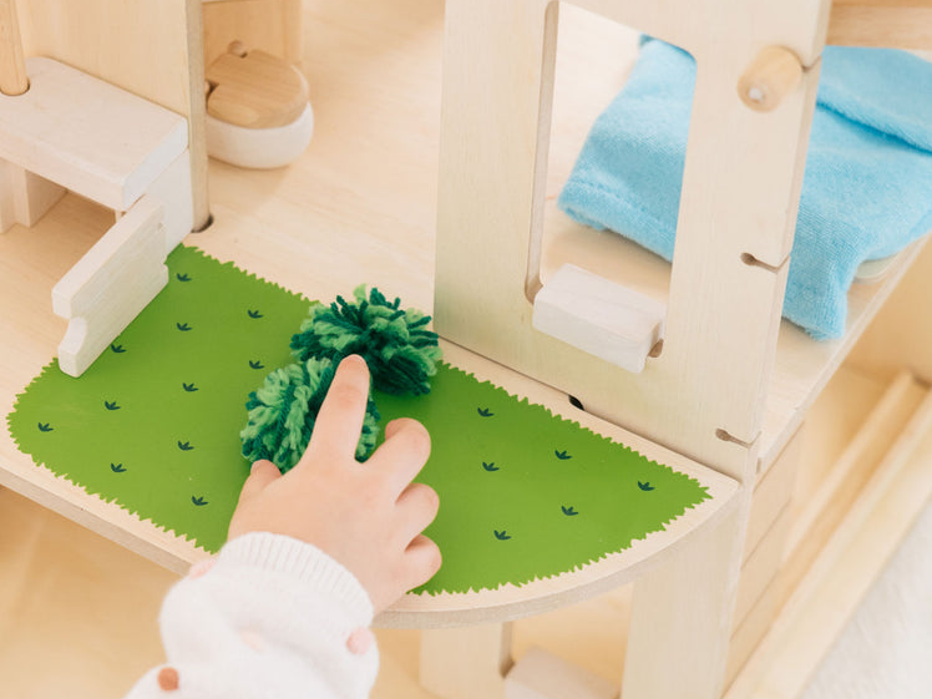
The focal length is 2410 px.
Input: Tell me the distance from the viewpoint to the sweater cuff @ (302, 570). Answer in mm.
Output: 798 millimetres.
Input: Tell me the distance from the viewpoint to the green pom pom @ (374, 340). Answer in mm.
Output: 901 millimetres.
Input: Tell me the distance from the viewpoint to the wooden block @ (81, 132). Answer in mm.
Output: 932 millimetres.
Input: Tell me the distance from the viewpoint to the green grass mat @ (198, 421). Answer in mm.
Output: 899 millimetres.
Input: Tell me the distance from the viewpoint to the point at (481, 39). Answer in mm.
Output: 845 millimetres.
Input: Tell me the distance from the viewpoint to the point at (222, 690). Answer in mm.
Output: 766 millimetres.
